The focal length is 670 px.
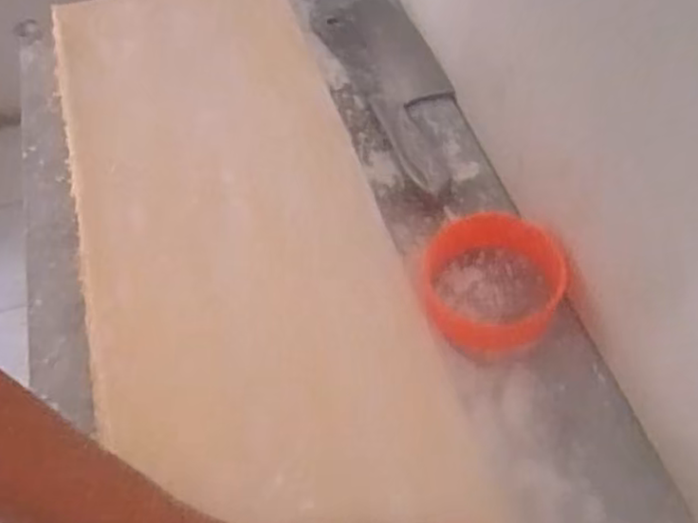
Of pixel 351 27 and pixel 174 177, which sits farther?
pixel 351 27

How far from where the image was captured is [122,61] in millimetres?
637

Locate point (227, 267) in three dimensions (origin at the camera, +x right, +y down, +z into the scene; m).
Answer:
(-0.095, 0.005, 0.521)

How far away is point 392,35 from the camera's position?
0.672 metres

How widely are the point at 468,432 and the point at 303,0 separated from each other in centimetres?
50.8

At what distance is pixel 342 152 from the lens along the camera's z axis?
57.0cm

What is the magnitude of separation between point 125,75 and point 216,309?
0.272m

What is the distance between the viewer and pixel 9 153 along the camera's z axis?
162.9 cm

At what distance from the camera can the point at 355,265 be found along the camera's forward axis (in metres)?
0.511

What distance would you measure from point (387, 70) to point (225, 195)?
208 mm

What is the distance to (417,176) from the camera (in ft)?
1.795

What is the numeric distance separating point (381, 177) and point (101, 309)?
253 millimetres

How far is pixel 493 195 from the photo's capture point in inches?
21.87

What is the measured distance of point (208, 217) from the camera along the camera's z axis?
1.798 ft

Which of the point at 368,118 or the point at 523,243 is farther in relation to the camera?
the point at 368,118

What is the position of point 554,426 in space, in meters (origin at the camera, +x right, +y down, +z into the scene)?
(0.137, 0.110, 0.445)

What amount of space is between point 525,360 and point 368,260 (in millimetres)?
137

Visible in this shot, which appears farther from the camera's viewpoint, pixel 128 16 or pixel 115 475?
pixel 128 16

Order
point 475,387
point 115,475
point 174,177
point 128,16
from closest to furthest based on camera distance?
point 115,475
point 475,387
point 174,177
point 128,16

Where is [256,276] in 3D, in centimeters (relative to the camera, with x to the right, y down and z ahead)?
(-7.1, 1.1, 51.5)

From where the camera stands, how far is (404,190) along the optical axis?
56.7 centimetres

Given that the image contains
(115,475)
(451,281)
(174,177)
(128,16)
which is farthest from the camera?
(128,16)

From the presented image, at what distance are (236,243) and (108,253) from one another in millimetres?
99
